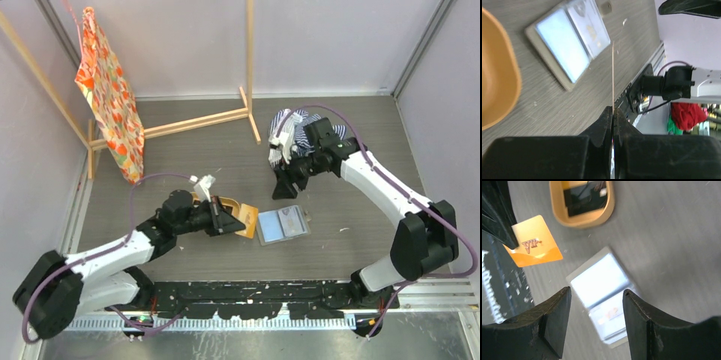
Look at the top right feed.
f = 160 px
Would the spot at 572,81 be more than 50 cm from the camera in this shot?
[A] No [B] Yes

[A] No

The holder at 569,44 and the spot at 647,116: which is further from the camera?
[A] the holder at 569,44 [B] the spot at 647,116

[B] the spot at 647,116

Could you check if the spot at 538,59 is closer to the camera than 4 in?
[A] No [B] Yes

[A] No

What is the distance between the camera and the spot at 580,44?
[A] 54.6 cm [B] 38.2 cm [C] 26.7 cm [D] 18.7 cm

[C] 26.7 cm

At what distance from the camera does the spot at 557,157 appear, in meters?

0.032 m

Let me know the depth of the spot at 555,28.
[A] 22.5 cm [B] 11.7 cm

[A] 22.5 cm

